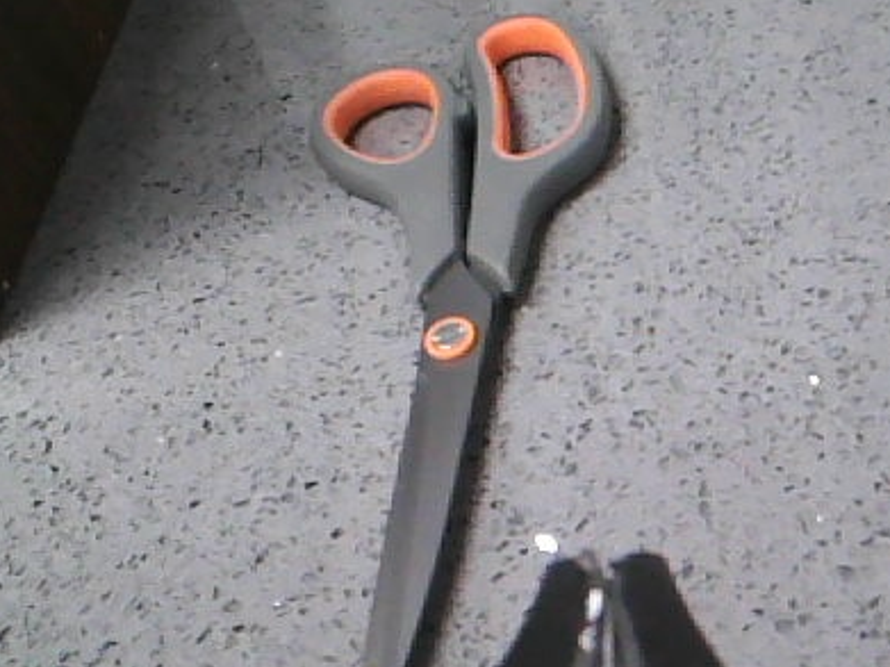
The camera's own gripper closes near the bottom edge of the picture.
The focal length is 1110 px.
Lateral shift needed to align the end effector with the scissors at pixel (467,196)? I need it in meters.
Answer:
0.031 meters to the left
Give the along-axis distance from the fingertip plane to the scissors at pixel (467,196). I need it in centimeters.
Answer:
16.4 centimeters
